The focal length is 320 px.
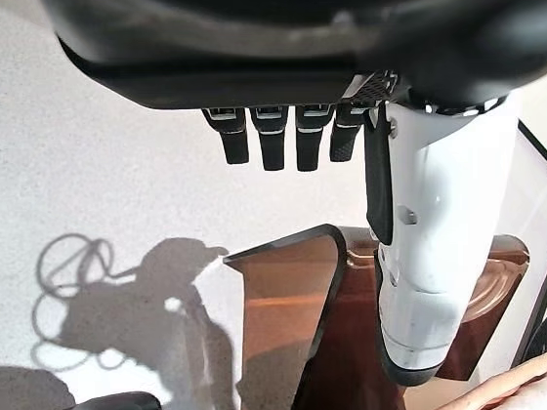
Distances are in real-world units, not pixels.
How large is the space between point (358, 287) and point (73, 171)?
19.31 inches

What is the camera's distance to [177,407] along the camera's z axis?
450mm

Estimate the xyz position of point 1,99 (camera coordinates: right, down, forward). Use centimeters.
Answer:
(-44.3, -17.4, 51.9)

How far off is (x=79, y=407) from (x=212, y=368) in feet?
0.547

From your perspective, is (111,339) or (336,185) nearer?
(111,339)

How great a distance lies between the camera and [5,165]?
484 millimetres

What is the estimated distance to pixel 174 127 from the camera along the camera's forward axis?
0.625 m

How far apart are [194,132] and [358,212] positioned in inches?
16.13

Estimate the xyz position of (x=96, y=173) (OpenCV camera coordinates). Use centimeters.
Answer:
(-29.4, -5.3, 53.2)

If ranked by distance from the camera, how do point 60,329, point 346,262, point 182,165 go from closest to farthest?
point 346,262 < point 60,329 < point 182,165

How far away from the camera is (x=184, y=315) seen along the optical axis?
19.66 inches

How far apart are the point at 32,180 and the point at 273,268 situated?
1.348 ft

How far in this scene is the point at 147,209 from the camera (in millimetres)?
540

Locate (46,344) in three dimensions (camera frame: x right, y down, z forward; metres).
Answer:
(-0.291, 0.178, 0.423)

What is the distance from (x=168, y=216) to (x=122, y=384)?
0.812 ft

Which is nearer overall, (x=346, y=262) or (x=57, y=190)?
(x=346, y=262)

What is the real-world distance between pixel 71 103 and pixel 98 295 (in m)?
0.340

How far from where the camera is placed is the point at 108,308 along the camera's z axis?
1.523 feet

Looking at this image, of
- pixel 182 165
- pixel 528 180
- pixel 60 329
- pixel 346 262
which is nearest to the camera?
pixel 346 262

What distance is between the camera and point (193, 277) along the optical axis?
1.729 ft

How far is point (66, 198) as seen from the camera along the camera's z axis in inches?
19.64

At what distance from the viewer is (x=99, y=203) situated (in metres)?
0.514

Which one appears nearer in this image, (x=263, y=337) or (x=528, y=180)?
(x=263, y=337)
